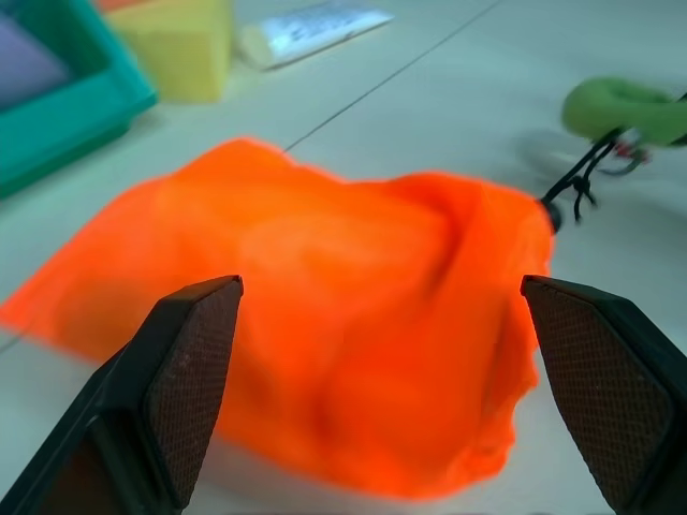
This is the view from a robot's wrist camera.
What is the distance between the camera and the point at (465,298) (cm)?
11.3 cm
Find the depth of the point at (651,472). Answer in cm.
6.2 cm
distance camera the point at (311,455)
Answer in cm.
10.4 cm
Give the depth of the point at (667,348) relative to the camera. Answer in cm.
6.6 cm
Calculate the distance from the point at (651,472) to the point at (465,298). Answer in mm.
57 mm
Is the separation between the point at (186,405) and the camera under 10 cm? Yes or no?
Yes
